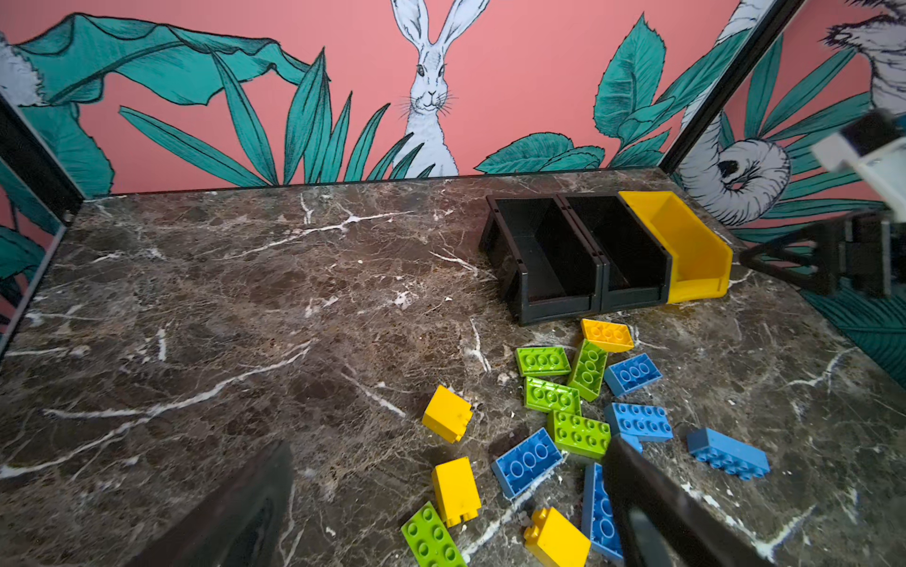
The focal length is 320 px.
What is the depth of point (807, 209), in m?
0.616
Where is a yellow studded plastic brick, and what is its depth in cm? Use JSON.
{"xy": [448, 414], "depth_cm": 31.8}
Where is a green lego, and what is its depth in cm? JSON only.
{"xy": [580, 435], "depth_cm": 33.8}
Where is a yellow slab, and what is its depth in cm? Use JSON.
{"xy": [454, 479], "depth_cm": 28.4}
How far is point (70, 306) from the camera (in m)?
0.352
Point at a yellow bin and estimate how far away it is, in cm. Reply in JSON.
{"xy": [703, 254], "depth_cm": 51.6}
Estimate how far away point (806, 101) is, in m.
0.599
